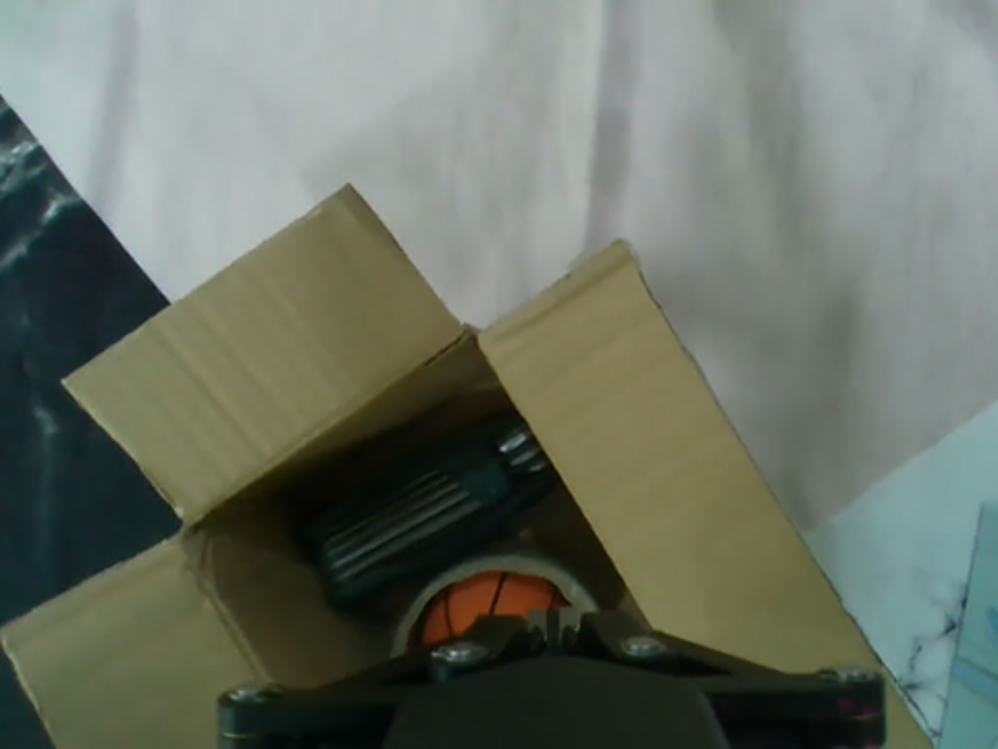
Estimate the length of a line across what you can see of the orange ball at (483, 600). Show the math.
Real span ≈ 5.1 cm
Endpoints: (424, 618), (548, 582)
Apparent span = √((548 − 424)² + (618 − 582)²) = 129 px
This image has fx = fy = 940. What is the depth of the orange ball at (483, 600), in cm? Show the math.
Depth = focal length × real span / apparent span = 940 × 5.1 / 129 = 37.2 cm
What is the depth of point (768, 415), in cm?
43.5
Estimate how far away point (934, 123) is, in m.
0.447
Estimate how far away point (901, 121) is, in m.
0.447
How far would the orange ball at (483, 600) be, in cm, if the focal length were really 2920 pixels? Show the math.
Depth = focal length × real span / apparent span = 2920 × 5.1 / 129 = 115.4 cm
